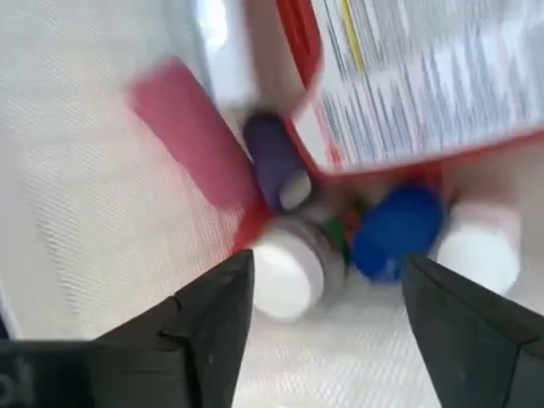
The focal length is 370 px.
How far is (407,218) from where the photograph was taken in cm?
20.9

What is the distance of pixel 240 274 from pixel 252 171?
0.193 m

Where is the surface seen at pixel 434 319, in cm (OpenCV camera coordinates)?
(3.8, 2.7, 8.3)

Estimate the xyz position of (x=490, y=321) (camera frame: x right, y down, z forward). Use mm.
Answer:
(40, 21, 63)

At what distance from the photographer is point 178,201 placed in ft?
1.008

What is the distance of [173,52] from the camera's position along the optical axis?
12.23 inches

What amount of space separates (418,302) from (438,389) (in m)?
0.020

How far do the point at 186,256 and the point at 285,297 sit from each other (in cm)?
11.1

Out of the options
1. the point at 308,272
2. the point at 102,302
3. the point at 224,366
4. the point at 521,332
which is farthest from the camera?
the point at 102,302

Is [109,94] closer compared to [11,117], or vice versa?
[11,117]

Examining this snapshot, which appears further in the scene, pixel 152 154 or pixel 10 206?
pixel 152 154

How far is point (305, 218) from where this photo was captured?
251 mm

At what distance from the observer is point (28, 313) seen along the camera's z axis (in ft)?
0.762

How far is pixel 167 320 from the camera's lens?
2.59 inches

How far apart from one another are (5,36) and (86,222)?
12.4cm

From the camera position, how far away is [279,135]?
0.257 m

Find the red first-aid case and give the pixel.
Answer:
(468, 79)

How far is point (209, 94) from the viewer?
0.887 ft
